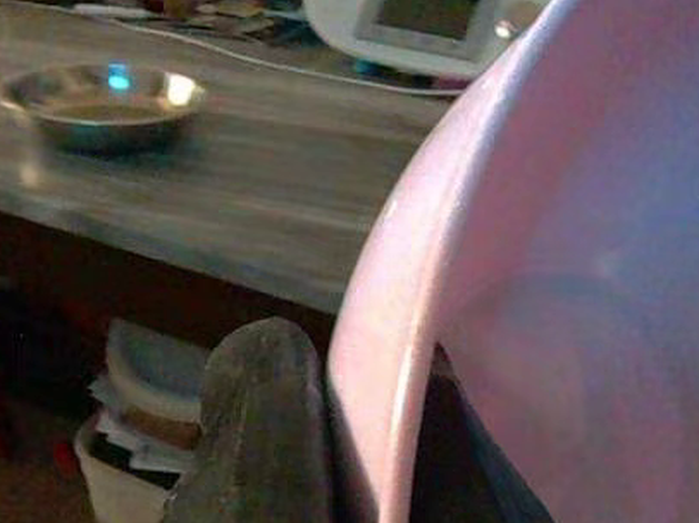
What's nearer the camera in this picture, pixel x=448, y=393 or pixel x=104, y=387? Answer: Pixel x=448, y=393.
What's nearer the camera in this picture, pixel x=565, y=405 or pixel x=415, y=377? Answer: Pixel x=415, y=377.
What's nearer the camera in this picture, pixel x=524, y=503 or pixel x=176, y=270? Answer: Pixel x=524, y=503.
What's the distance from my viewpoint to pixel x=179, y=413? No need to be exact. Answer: 83 centimeters.
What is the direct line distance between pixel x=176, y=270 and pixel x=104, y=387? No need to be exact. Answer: 58 centimeters.
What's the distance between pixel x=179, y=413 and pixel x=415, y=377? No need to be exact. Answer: 82 centimeters.
